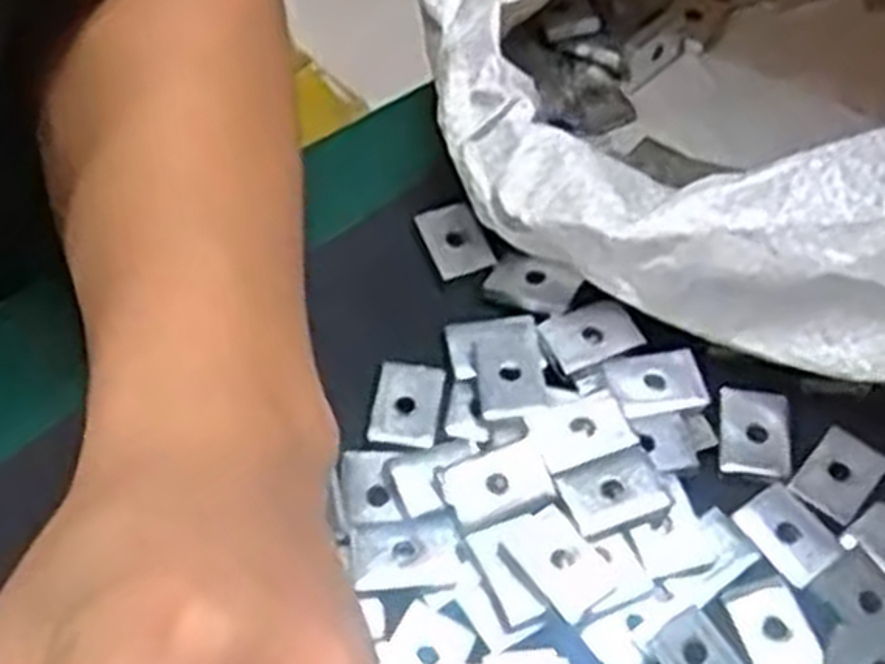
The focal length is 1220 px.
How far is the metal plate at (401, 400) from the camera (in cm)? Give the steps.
Edges: (413, 363), (400, 449)
True size ≈ 2.6 cm
Apparent size = sqrt((413 - 400)^2 + (449 - 363)^2) = 87 px
Depth = focal length * true size / apparent size = 1220 * 2.6 / 87 = 36.5 cm
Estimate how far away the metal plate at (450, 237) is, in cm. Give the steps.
Edges: (438, 207), (471, 275)
True size ≈ 2.5 cm
Apparent size = sqrt((471 - 438)^2 + (275 - 207)^2) = 76 px
Depth = focal length * true size / apparent size = 1220 * 2.5 / 76 = 40.1 cm
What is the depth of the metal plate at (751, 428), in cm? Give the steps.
Edges: (756, 390), (756, 478)
True size ≈ 2.6 cm
Apparent size = 478 - 390 = 88 px
Depth = focal length * true size / apparent size = 1220 * 2.6 / 88 = 36.0 cm
